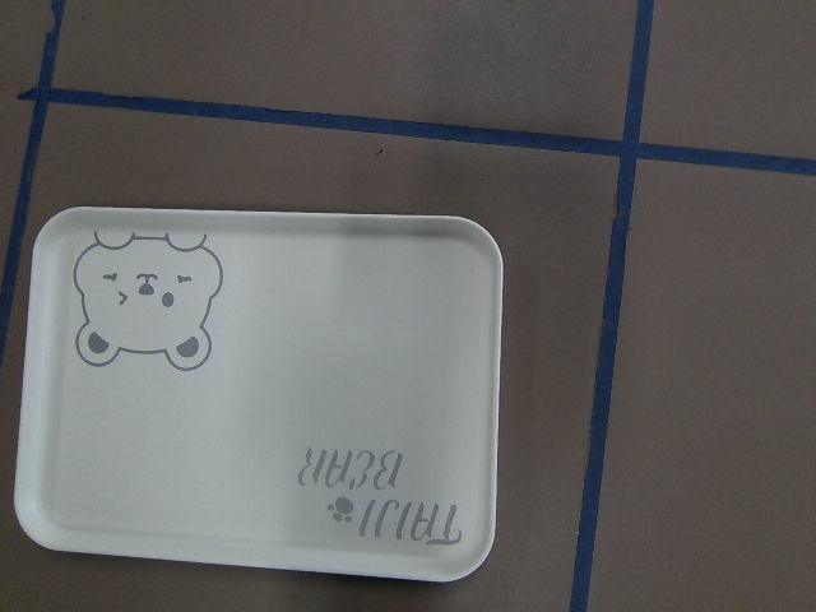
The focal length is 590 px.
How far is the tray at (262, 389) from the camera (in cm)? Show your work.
Real size ~ 31.1 cm
Opposite edges: (23, 387), (497, 400)
Apparent size = sqrt((497 - 23)**2 + (400 - 387)**2) = 474 px
Distance from the camera = focal length * real size / apparent size = 590 * 31.1 / 474 = 38.7 cm
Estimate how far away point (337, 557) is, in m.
0.370
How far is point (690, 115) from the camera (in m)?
0.377
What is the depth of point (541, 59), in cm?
38.7
